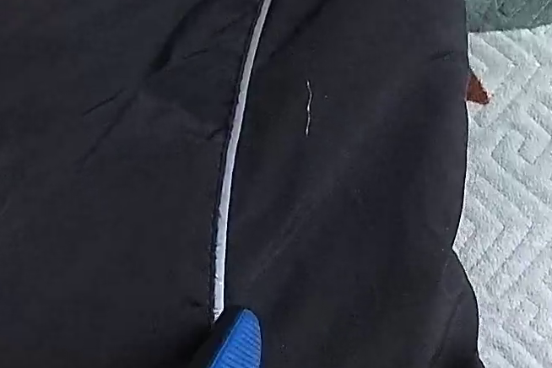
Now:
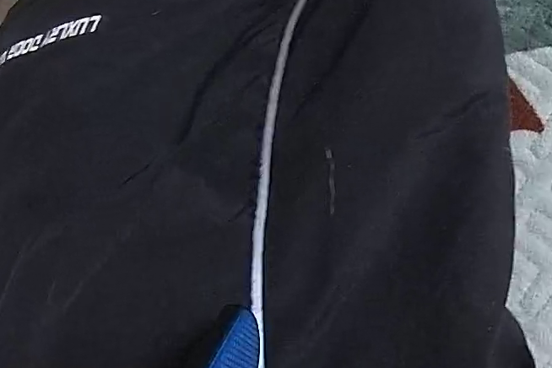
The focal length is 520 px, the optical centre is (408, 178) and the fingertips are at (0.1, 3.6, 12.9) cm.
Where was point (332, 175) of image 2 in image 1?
[310, 102]
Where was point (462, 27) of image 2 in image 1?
out of view
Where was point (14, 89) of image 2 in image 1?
out of view
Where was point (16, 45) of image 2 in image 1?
out of view
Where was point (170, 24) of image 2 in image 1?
out of view
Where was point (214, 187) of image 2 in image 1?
[189, 111]
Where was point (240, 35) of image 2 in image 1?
out of view
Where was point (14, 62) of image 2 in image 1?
out of view
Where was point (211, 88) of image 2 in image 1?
[188, 28]
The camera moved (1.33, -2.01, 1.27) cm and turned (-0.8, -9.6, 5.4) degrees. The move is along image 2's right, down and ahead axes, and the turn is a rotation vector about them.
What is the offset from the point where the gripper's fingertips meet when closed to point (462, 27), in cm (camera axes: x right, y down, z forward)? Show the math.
In image 1: out of view, so can't triangulate
Estimated depth ≈ 14.3 cm
Right of the camera ≈ 1.6 cm
Down from the camera ≈ -4.3 cm
From the fingertips = (right, down, depth) − fingertips = (1.6, -4.3, 14.3) − (0.1, 3.6, 12.9) = (1.5, -7.9, 1.4) cm
Between the fingers? no
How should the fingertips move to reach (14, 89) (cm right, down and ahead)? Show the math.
In image 1: out of view, so can't triangulate
Estimated depth ≈ 19.4 cm
Right of the camera ≈ -18.9 cm
Down from the camera ≈ -4.3 cm
From the fingertips = (right, down, depth) − fingertips = (-18.9, -4.3, 19.4) − (0.1, 3.6, 12.9) = (-19.0, -7.9, 6.5) cm
Between the fingers? no
